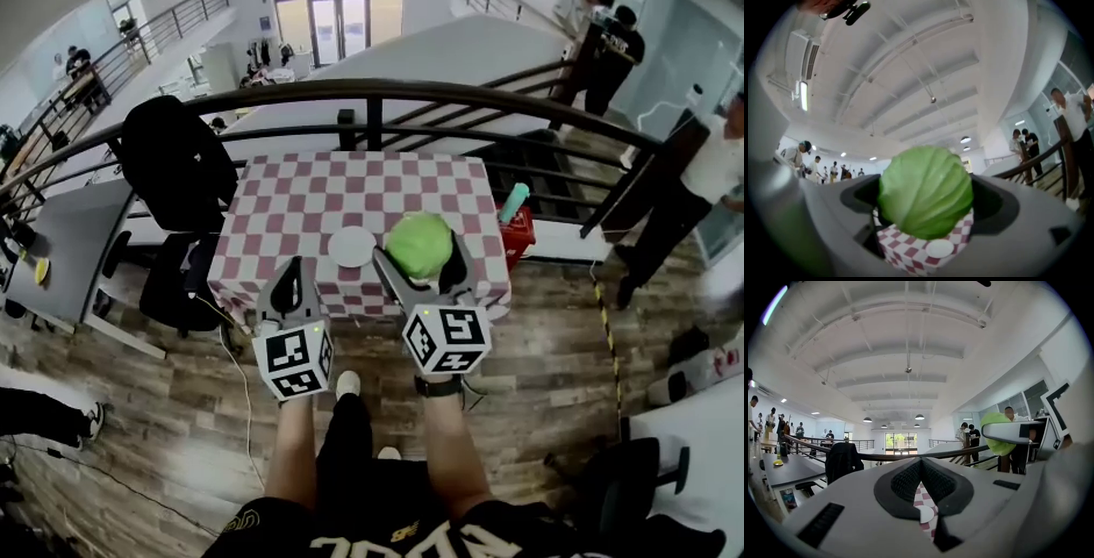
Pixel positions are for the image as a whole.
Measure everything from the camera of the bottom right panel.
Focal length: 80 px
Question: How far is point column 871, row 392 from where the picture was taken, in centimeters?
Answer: 393.3 centimeters

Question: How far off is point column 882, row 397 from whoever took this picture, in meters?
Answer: 4.414 meters

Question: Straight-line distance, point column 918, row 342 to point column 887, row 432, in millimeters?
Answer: 6806 millimeters

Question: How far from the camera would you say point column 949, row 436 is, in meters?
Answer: 3.832 meters

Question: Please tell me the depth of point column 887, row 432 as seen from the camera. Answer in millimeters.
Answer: 6928 millimeters

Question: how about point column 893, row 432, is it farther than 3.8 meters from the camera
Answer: yep

